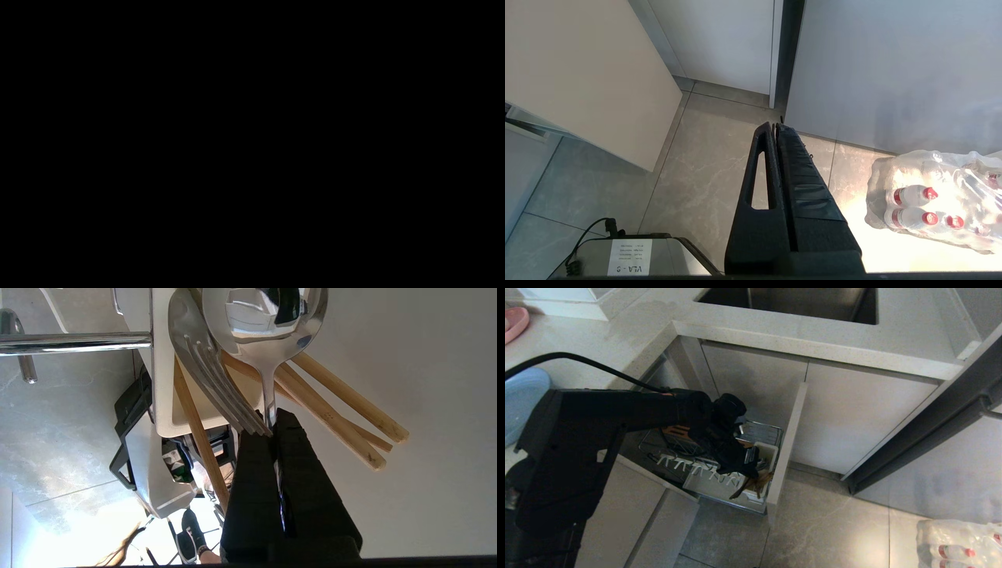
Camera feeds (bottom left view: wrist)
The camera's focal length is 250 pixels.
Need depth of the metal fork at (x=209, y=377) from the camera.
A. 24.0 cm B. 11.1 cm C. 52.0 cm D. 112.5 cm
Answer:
B. 11.1 cm
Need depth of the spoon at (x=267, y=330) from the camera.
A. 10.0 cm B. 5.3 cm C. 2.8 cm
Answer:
A. 10.0 cm
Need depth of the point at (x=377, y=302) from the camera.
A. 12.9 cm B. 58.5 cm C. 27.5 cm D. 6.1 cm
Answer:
A. 12.9 cm
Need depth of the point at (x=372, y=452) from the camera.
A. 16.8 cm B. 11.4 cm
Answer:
B. 11.4 cm
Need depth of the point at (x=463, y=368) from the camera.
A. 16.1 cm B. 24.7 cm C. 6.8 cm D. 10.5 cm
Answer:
D. 10.5 cm
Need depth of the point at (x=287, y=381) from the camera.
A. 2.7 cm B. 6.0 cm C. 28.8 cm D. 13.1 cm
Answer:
D. 13.1 cm
